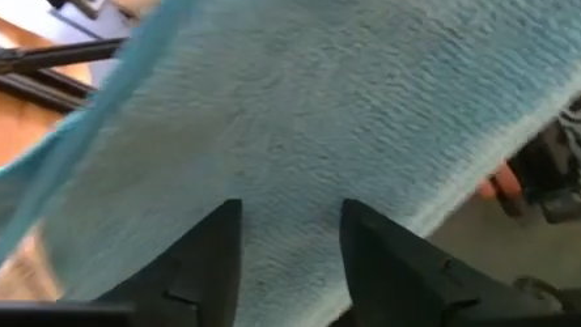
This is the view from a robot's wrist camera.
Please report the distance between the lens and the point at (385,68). 0.104 m
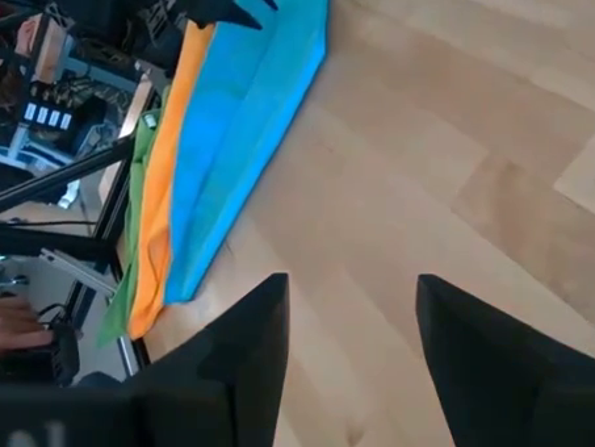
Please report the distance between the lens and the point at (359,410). 0.320 m
